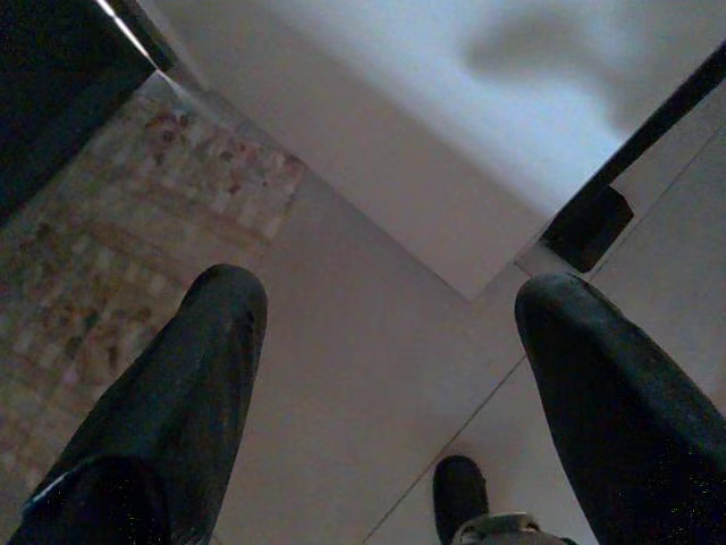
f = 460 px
Operator: At what distance from the camera does the surface at <556, 33> appear (millimeters)? No need to be exact. Don't use digits.
Robot: one hundred seventy-two millimetres
Operator: How far back from the lens is the surface at <271, 503> (millimeters)? No need to be exact. Don't use digits.
Robot: six hundred twenty-eight millimetres
Operator: The surface at <405, 99> is how far from the camera (millimeters)? No need to be exact. Don't use digits.
Robot: two hundred ninety-six millimetres
Operator: Order the surface at <492, 294> and the surface at <597, 295> by distance to the camera: which is closest?
Robot: the surface at <597, 295>
Operator: From where this photo was taken, how far away is the surface at <592, 226> (millimeters)? No need to be exact. Don't use digits.
Robot: six hundred thirty-six millimetres
